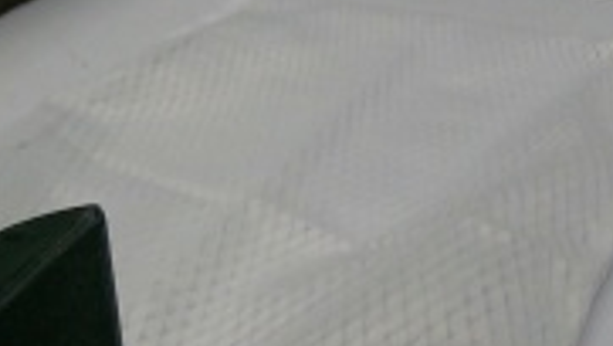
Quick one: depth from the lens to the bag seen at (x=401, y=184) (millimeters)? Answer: 299 millimeters.
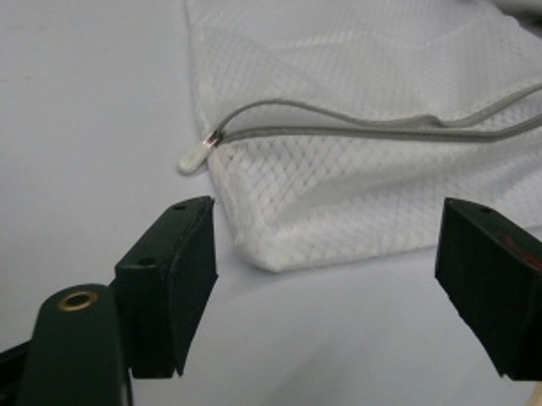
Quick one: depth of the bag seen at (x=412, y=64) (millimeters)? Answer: 291 millimeters.
